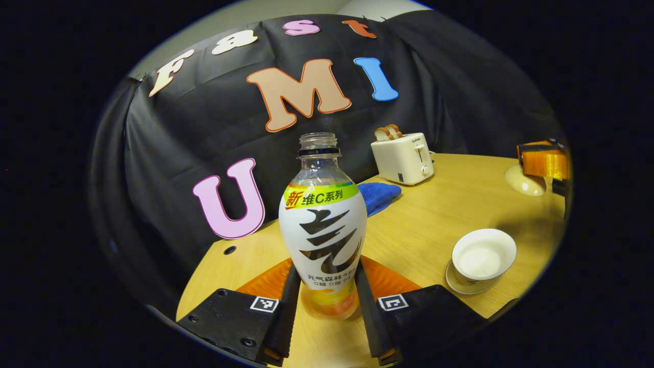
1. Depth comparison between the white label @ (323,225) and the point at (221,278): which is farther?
The point at (221,278)
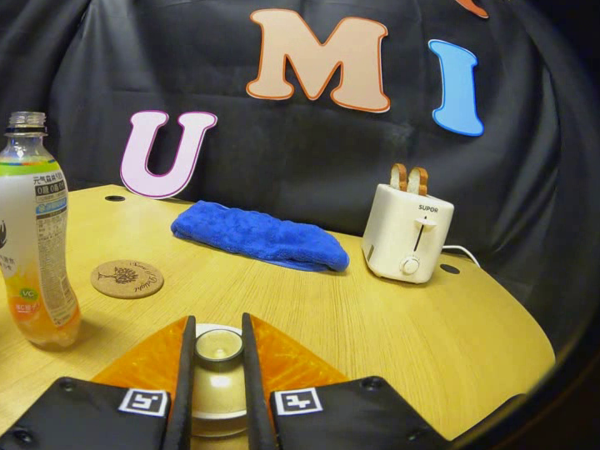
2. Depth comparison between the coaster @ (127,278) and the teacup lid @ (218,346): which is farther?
The coaster
